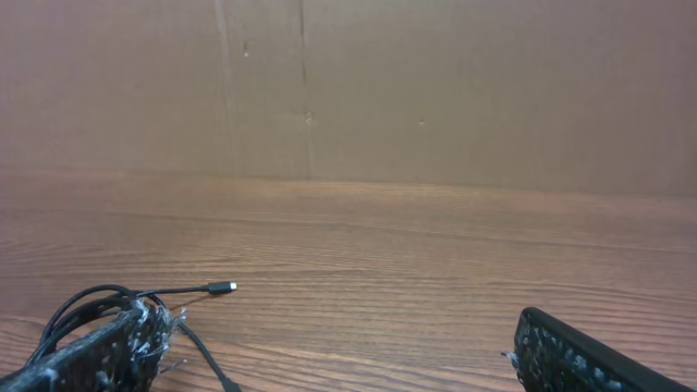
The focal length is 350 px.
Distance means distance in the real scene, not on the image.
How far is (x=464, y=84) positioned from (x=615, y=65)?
21.2 centimetres

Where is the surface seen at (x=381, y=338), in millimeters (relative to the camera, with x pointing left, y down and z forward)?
(-33, 131, 322)

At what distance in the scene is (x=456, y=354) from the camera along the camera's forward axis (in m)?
0.304

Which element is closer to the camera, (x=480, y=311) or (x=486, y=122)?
(x=480, y=311)

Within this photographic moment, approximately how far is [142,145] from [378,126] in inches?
18.33

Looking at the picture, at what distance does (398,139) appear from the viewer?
1.990ft

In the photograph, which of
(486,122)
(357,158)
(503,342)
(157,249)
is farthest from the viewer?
(357,158)

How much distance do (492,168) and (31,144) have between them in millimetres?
922

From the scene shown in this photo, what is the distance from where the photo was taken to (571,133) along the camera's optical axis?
1.826ft

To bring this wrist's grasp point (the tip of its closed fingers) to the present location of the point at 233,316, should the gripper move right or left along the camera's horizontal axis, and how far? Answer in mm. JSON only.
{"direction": "left", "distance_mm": 111}

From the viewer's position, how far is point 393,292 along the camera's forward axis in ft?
1.239

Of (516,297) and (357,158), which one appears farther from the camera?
(357,158)

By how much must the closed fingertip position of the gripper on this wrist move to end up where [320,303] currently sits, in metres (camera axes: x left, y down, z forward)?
(0.025, 0.078, 0.270)

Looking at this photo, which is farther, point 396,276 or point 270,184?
point 270,184

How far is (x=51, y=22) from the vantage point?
617mm

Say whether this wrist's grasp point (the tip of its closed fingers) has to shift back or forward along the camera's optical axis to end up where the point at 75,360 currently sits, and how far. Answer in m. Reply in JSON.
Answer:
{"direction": "back", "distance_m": 0.031}

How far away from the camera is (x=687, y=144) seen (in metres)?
0.537

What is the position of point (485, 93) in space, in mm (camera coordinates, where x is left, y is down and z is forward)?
(-219, -159, 553)

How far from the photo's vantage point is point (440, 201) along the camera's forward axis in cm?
56.4

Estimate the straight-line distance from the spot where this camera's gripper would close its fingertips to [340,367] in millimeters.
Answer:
229

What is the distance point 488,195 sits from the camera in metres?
0.585

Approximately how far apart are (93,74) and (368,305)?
25.89 inches

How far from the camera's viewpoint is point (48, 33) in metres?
0.626

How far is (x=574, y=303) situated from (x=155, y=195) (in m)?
0.630

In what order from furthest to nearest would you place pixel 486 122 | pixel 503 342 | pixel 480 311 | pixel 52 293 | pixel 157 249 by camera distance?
pixel 486 122
pixel 157 249
pixel 52 293
pixel 480 311
pixel 503 342

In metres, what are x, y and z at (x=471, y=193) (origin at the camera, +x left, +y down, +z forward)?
(-0.210, -0.002, 0.591)

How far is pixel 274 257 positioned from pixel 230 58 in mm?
361
